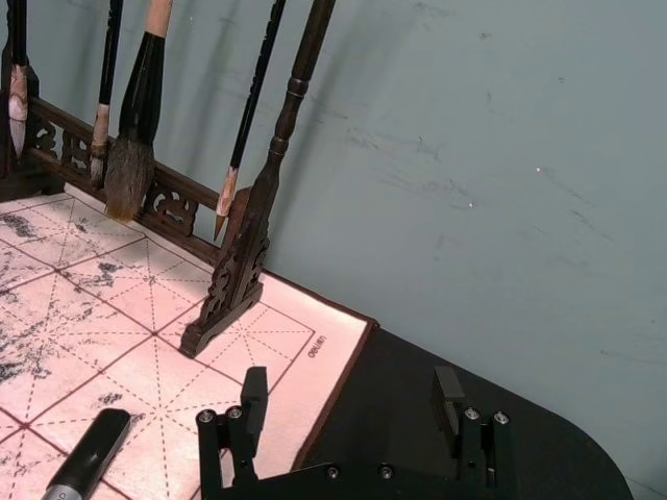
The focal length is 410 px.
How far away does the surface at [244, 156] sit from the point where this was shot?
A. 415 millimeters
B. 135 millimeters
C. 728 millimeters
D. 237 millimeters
A. 415 millimeters
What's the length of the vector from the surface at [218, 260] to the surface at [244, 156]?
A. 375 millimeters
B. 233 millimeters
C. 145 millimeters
C. 145 millimeters
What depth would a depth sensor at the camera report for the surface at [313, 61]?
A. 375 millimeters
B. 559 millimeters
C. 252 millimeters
C. 252 millimeters
